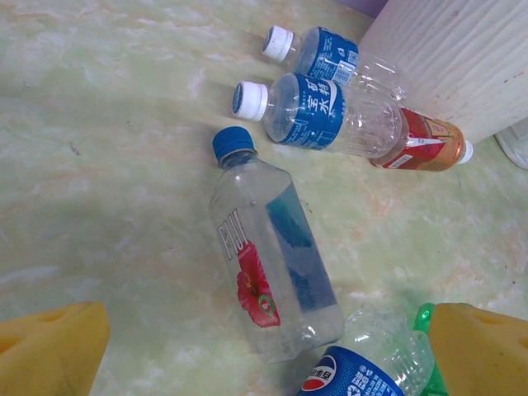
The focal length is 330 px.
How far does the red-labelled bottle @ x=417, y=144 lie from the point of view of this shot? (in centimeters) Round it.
32 cm
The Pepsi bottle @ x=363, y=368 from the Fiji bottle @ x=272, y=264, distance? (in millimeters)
80 mm
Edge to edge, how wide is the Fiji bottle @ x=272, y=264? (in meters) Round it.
0.06 m
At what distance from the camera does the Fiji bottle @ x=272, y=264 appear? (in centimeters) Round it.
19 cm
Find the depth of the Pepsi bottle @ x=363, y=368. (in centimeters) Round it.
19 cm
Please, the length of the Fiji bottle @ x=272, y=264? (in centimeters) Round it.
16 cm
